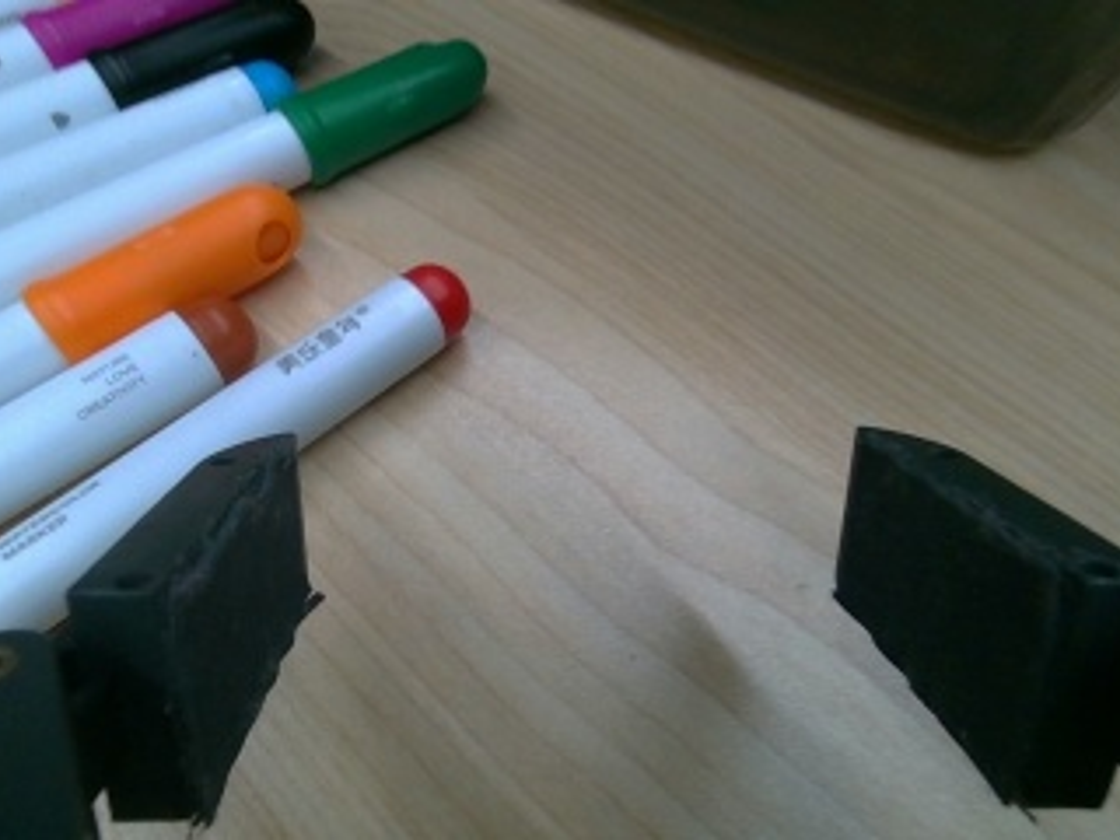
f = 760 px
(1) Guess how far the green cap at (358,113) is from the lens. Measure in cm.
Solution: Around 15.3 cm.
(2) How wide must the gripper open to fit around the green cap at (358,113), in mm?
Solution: I'd say 16 mm.
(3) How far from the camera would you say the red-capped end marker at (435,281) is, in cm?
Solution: Close to 13.4 cm.
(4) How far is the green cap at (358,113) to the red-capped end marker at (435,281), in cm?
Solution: Approximately 4.6 cm.
